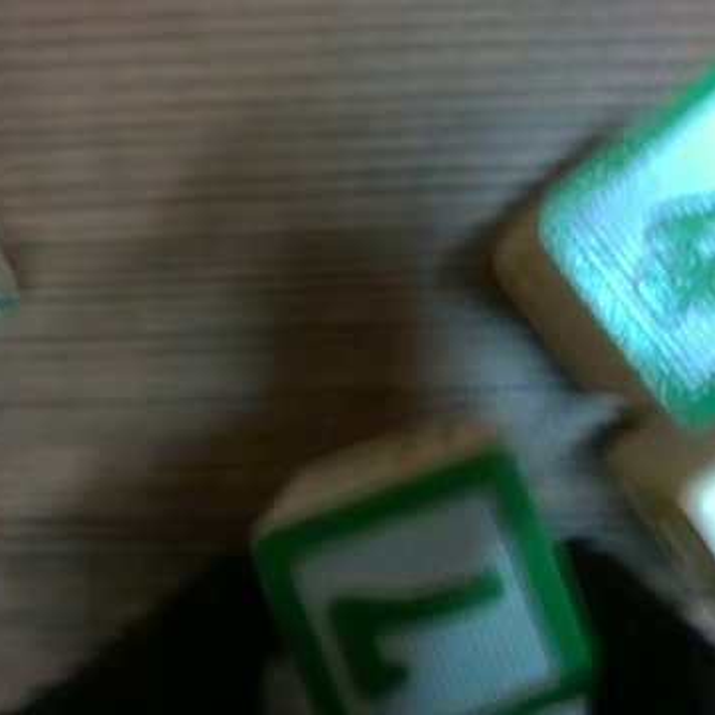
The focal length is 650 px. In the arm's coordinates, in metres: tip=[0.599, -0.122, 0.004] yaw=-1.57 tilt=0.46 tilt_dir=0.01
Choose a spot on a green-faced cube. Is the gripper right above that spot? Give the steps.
Green-faced cube: pixel (416, 582)
Going straight down, the gripper lands at: (396, 587)
Gap right in the image ≈ 0.002 m
Gap up in the image ≈ 0.011 m
Image right, in the arm's axes = (cos(yaw), sin(yaw)) = (cos(-1.57), sin(-1.57)) = (0.001, -1.000)
Image up, in the arm's axes = (-sin(yaw), cos(yaw)) = (1.000, 0.001)
Move = gap right × image right + gap up × image up = 0.002 × (0.001, -1.000) + 0.011 × (1.000, 0.001) = (0.011, -0.002) m
Target = tip + move = (0.599, -0.122) + (0.011, -0.002) = (0.610, -0.124) m
Length of the move = √(0.011² + (-0.002)²) = 0.011 m
Lined up (within 0.02 m)? 0.011 < 0.02, so yes
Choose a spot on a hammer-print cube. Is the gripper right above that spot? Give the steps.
Hammer-print cube: pixel (704, 249)
Going straight down, the gripper lands at: (396, 587)
Gap right in the image ≈ 0.031 m
Gap up in the image ≈ 0.046 m
Image right, in the arm's axes = (cos(yaw), sin(yaw)) = (cos(-1.57), sin(-1.57)) = (0.001, -1.000)
Image up, in the arm's axes = (-sin(yaw), cos(yaw)) = (1.000, 0.001)
Move = gap right × image right + gap up × image up = 0.031 × (0.001, -1.000) + 0.046 × (1.000, 0.001) = (0.046, -0.031) m
Target = tip + move = (0.599, -0.122) + (0.046, -0.031) = (0.645, -0.153) m
Length of the move = √(0.046² + (-0.031)²) = 0.055 m
Lined up (within 0.02 m)? 0.055 ≥ 0.02, so no
